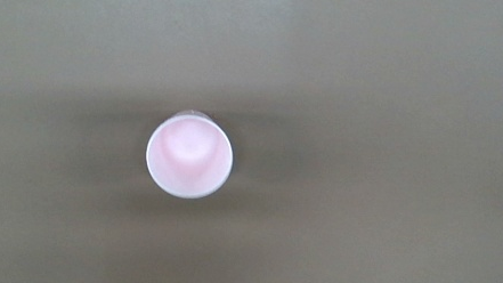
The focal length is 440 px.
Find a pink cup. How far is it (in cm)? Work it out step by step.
Pixel: (187, 150)
Opposite edges: (159, 186), (218, 127)
Size in pixels = √((218 − 159)² + (186 − 127)²) = 83 px
Physical size ≈ 8.3 cm
Depth = focal length × physical size / size in pixels = 440 × 8.3 / 83 = 44.0 cm
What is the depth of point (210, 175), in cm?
42.6
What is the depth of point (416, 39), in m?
0.45
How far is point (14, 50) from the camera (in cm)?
43.1
